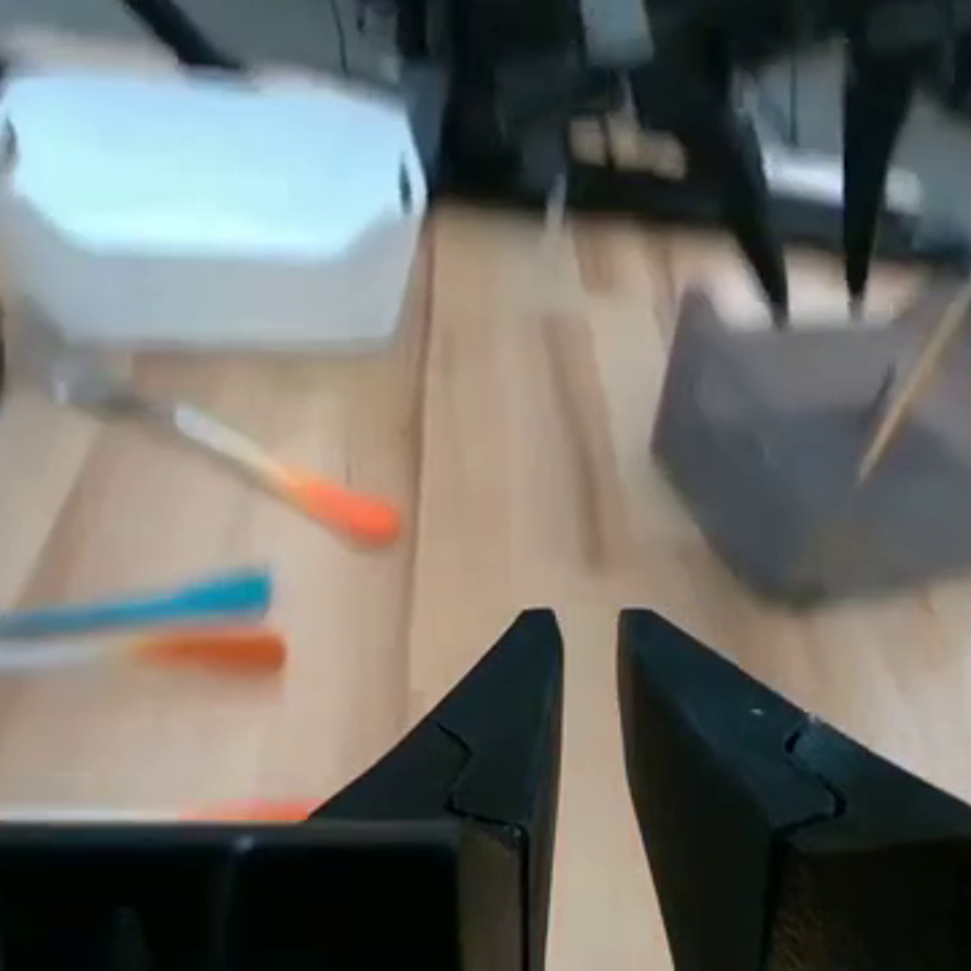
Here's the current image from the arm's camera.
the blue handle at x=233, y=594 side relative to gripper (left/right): Left
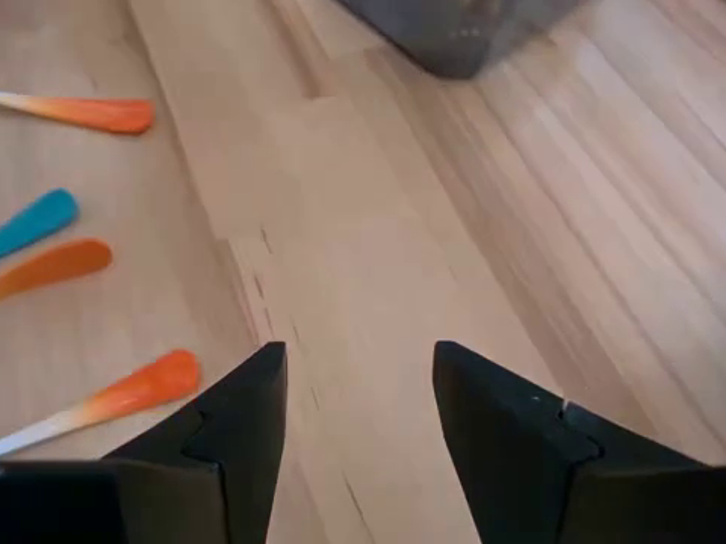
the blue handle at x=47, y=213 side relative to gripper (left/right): Left
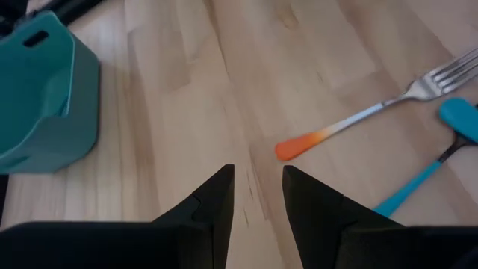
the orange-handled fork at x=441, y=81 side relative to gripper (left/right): Right
